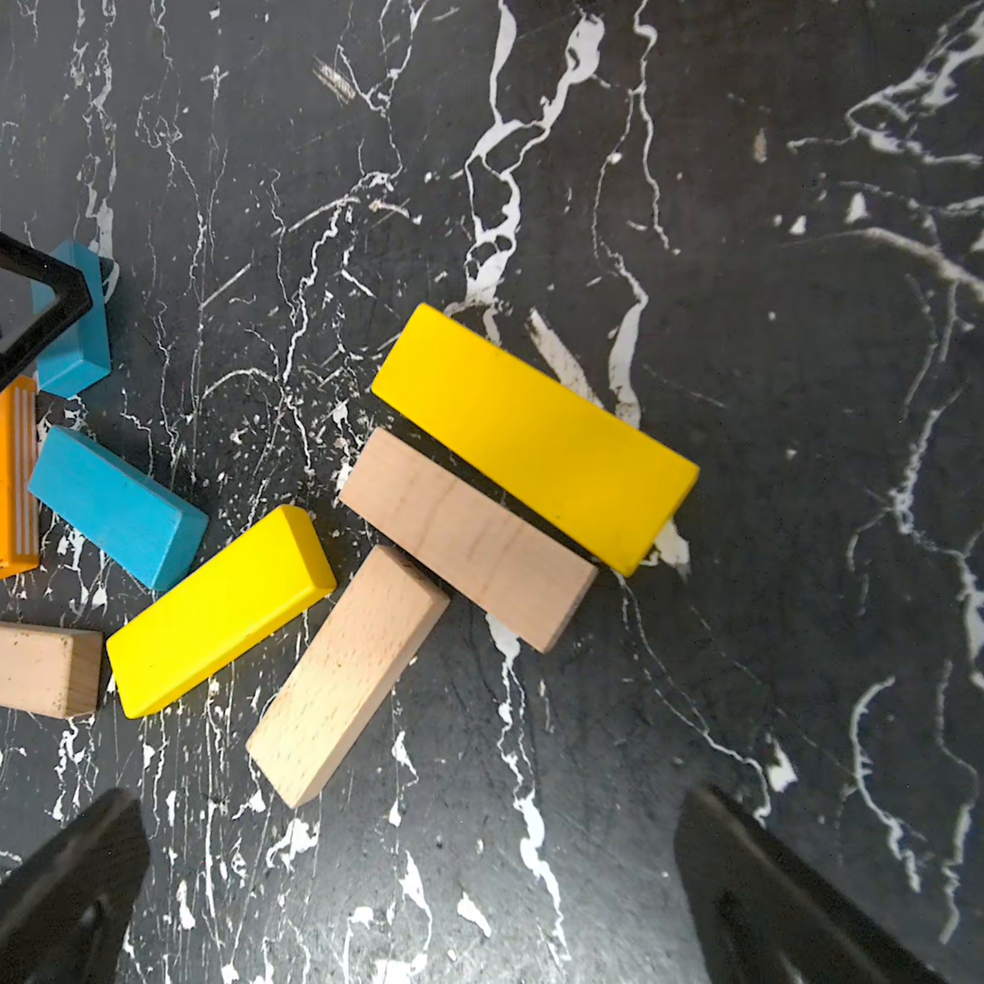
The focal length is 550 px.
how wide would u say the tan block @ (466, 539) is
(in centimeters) approximately 2.5 cm
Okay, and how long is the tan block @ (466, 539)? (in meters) approximately 0.075 m
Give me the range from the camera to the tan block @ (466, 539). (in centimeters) approximately 15.4 cm
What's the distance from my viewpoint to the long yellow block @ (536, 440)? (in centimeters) approximately 14.8 cm
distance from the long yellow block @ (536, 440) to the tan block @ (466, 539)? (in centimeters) approximately 3.1 cm
